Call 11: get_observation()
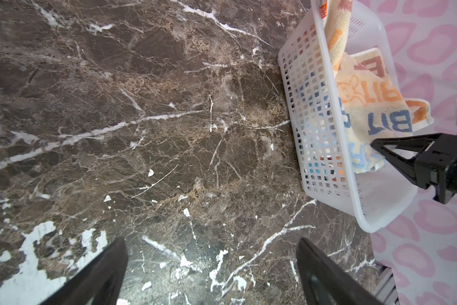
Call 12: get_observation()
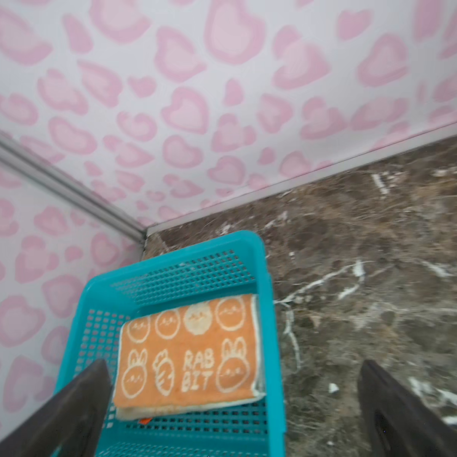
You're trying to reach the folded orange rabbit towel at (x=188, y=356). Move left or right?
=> left
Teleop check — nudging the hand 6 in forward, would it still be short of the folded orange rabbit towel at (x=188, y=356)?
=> yes
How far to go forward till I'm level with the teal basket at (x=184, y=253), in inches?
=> 10.1
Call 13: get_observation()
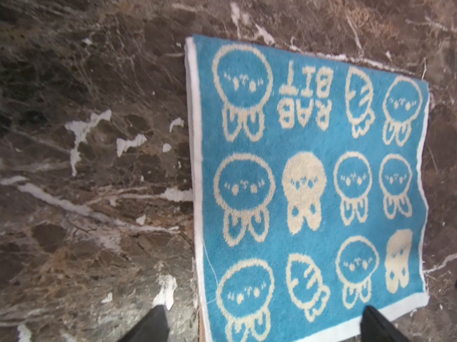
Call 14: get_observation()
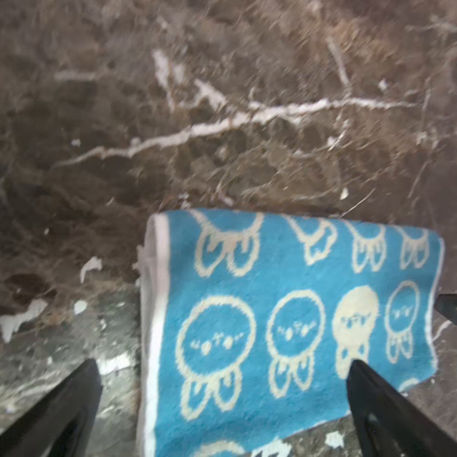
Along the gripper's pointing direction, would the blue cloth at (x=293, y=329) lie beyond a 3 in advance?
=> no
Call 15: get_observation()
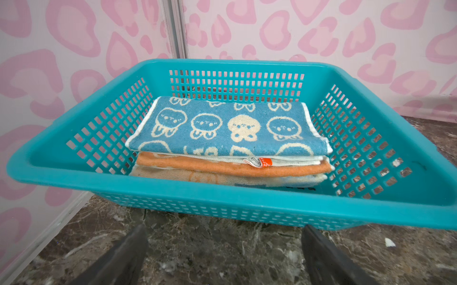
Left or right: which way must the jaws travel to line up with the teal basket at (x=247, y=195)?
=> right
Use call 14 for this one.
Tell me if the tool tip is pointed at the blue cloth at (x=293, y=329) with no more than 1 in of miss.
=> no
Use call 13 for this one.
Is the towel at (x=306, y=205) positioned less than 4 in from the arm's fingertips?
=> no
